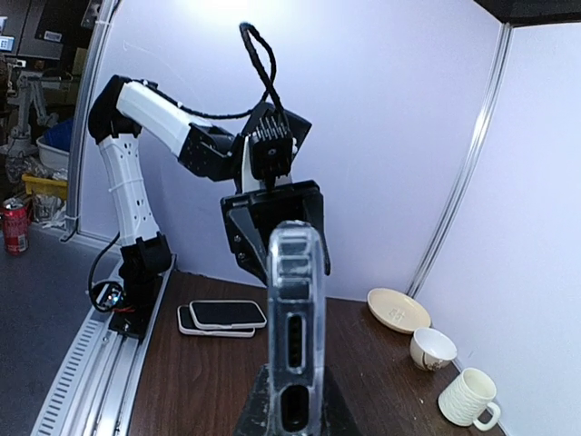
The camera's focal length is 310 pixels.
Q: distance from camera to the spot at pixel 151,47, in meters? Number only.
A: 0.562
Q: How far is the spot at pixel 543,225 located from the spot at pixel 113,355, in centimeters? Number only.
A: 89.5
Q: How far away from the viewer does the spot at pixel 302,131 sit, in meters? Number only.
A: 0.343
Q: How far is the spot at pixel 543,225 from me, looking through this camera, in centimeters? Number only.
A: 54.2
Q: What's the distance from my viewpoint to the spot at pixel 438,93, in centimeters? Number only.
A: 71.7
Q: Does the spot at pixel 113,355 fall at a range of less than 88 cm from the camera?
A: Yes
